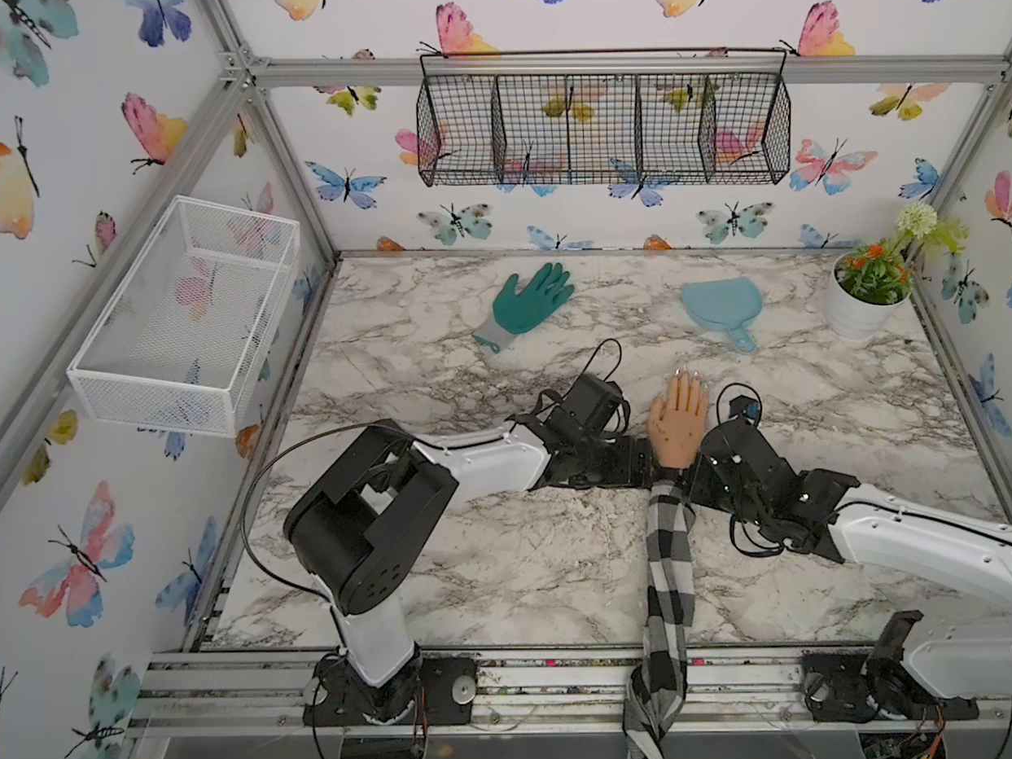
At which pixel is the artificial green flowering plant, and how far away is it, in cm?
(865, 272), 97.3 cm
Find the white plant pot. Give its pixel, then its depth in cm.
(869, 297), 102.8 cm
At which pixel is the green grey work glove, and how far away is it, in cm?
(515, 312), 113.5 cm
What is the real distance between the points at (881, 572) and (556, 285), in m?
0.700
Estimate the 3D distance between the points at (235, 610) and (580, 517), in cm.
47.5
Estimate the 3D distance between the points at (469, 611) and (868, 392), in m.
0.716
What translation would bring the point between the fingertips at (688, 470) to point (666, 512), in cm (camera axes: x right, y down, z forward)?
-3.5, 5.1, -2.8
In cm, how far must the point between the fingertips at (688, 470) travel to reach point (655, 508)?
7.1
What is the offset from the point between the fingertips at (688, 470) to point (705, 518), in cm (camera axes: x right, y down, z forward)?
3.0, 7.8, 2.9
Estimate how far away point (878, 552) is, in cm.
55.8
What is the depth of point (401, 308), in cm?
115.1
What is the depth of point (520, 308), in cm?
114.5
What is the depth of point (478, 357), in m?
1.080
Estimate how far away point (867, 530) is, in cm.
56.1
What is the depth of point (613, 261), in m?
1.230
